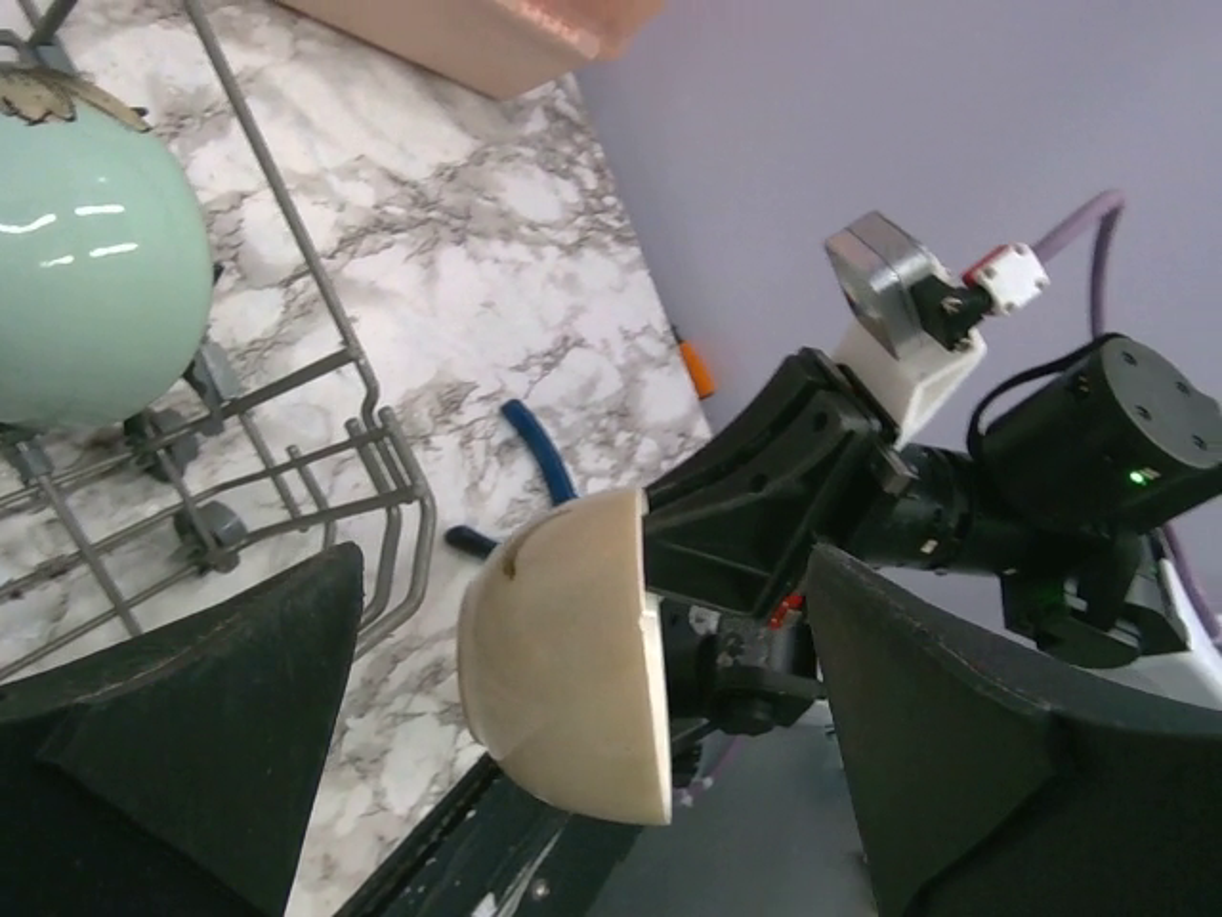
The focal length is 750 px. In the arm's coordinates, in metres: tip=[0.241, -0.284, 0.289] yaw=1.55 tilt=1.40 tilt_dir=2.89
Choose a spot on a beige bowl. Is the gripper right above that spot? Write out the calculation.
Beige bowl: pixel (562, 673)
Spot straight below the gripper: (67, 677)
Gap right in the image ≈ 0.059 m
Gap up in the image ≈ -0.010 m
Image right, in the arm's axes = (cos(yaw), sin(yaw)) = (cos(1.55), sin(1.55)) = (0.021, 1.000)
Image up, in the arm's axes = (-sin(yaw), cos(yaw)) = (-1.000, 0.021)
Move = gap right × image right + gap up × image up = 0.059 × (0.021, 1.000) + (-0.010) × (-1.000, 0.021) = (0.011, 0.059) m
Goal = tip + move = (0.241, -0.284) + (0.011, 0.059) = (0.252, -0.225) m
Length of the move = √(0.011² + 0.059²) = 0.060 m
Lined up (within 0.02 m)? 0.060 ≥ 0.02, so no
